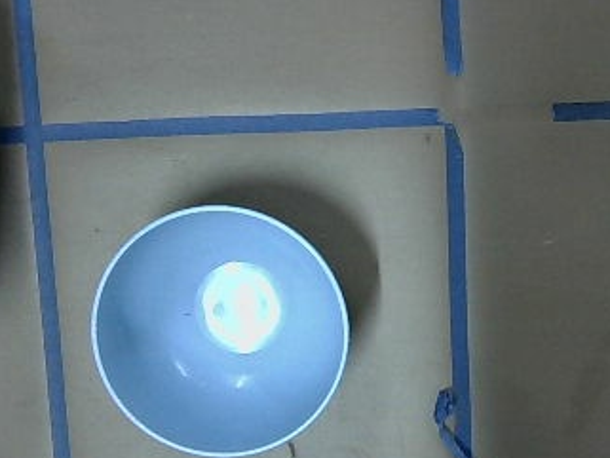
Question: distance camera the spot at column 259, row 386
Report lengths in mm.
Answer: Depth: 517 mm.

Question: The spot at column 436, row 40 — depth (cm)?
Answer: Roughly 48.2 cm from the viewpoint.

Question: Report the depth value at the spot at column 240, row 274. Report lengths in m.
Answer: The camera is 0.516 m from the spot at column 240, row 274.

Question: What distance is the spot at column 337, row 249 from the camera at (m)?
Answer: Its depth is about 0.514 m.

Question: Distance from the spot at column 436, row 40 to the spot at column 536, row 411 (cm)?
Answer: Straight line: 22.4 cm.

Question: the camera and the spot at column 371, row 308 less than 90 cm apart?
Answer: yes

